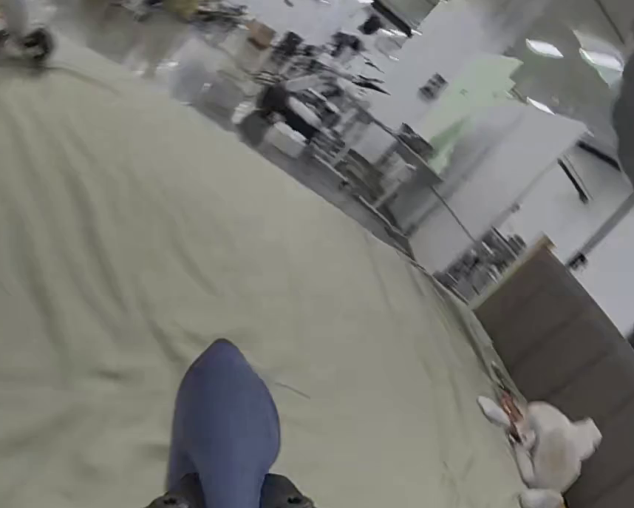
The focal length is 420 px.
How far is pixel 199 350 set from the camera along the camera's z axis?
1.297 ft

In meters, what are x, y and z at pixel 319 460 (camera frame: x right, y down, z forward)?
(0.008, 0.210, 0.396)

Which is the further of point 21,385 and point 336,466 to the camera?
point 336,466

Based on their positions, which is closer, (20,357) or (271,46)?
(20,357)

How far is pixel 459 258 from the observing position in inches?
120.39

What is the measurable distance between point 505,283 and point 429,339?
2.095ft

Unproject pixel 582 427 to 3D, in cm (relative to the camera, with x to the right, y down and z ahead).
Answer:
(59.0, 34.7, 74.8)

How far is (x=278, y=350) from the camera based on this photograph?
0.491m

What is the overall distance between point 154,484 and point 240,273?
0.343 m

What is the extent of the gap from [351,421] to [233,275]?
0.795 feet

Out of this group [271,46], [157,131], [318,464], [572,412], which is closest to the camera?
[318,464]

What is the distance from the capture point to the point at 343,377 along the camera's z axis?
1.803 feet

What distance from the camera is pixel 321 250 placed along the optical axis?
853mm

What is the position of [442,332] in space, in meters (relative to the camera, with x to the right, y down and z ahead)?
(0.319, 0.188, 1.015)

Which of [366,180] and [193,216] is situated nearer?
[193,216]

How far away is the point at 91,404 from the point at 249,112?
417.5 cm

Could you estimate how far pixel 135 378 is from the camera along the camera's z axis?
31.5cm

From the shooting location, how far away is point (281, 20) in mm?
7028

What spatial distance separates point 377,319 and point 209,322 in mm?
419

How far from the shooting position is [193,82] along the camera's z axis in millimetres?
3743

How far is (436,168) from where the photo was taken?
154.77 inches

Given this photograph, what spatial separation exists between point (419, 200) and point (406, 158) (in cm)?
63.2

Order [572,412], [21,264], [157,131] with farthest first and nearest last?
[572,412]
[157,131]
[21,264]
